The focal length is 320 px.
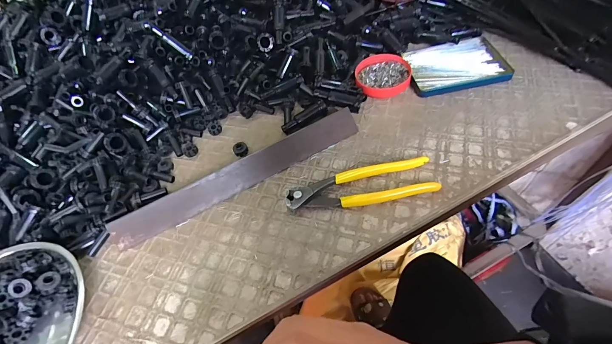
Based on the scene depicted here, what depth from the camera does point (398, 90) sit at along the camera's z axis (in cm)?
45.3

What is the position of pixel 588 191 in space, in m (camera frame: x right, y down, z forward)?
(0.737, 0.050, 0.830)

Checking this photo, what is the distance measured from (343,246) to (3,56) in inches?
23.78

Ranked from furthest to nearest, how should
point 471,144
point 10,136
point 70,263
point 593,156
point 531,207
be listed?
point 531,207 → point 593,156 → point 10,136 → point 471,144 → point 70,263

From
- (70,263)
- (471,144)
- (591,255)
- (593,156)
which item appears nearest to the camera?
(70,263)

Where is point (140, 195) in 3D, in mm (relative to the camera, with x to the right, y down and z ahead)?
(-205, 29, 394)

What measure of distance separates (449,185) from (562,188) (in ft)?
2.707

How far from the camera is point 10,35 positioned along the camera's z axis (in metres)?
0.498

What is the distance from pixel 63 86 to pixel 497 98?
1.983 ft

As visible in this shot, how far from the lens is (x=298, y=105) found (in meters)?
0.470

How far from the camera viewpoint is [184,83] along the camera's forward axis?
461mm

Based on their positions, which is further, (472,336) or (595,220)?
(595,220)

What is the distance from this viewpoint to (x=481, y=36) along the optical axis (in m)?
0.504

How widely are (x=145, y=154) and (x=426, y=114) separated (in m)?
0.381

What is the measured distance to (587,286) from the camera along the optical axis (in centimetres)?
96.2

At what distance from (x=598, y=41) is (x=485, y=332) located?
17.24 inches

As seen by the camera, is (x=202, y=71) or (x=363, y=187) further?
(x=202, y=71)

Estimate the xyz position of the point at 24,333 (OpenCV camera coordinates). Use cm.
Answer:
(-27.5, 15.8, 31.1)

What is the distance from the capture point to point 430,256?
53.0cm

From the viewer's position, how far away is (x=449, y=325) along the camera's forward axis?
50.3 cm

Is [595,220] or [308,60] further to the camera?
[595,220]

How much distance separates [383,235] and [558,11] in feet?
1.460

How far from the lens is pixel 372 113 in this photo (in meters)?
0.439
